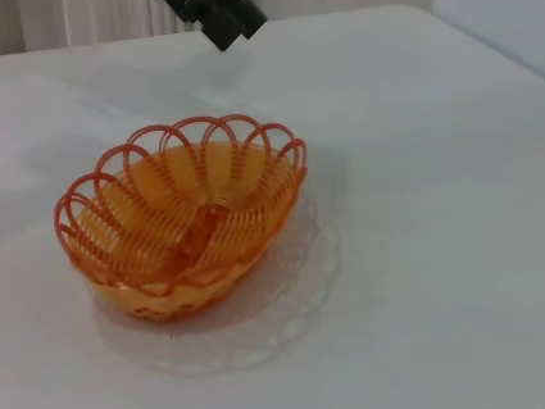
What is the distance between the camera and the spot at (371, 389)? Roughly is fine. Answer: Roughly 35 centimetres
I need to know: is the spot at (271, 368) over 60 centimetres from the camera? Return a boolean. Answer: False
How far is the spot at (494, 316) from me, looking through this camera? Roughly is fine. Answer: Roughly 40 centimetres
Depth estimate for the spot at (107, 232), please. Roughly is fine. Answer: Roughly 45 centimetres
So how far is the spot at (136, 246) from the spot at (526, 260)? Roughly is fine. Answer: Roughly 22 centimetres
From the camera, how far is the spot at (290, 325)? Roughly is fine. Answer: Roughly 39 centimetres
